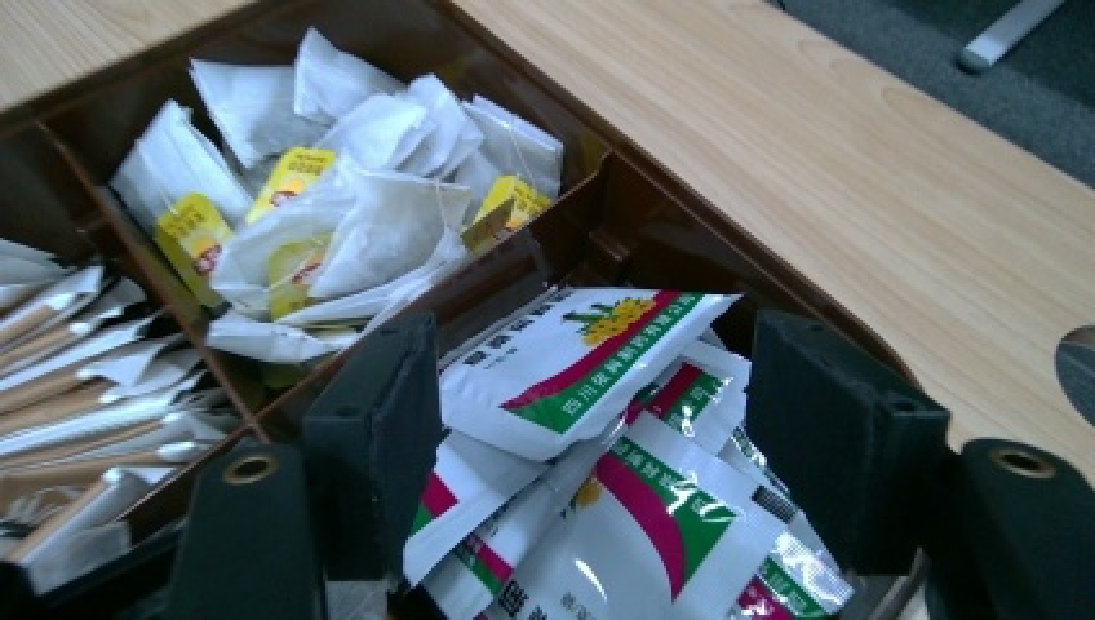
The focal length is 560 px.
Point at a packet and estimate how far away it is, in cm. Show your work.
Pixel: (538, 388)
Opposite edges: (468, 433), (678, 292)
Size in the image = √((678 − 468)² + (433 − 292)²) = 253 px
True size ≈ 7.1 cm
Depth = focal length × true size ÷ size in the image = 560 × 7.1 ÷ 253 = 15.7 cm
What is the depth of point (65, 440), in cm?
13.2
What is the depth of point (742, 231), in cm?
15.1
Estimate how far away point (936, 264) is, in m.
0.226
